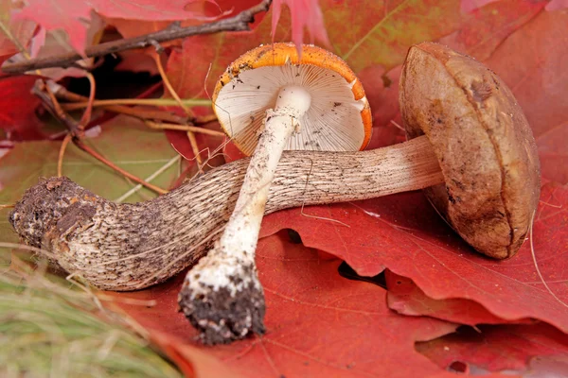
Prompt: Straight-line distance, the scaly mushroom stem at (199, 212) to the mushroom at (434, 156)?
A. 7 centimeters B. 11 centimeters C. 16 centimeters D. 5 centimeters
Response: A.

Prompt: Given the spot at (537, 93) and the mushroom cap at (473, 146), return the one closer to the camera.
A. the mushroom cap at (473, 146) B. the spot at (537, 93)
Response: A.

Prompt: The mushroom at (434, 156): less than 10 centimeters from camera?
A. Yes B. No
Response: B.

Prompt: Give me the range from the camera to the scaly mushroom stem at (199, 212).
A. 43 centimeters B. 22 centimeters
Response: B.

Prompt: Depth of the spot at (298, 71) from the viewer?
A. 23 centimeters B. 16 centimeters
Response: A.

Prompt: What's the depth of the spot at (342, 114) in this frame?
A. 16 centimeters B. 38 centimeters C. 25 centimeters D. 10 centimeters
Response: C.

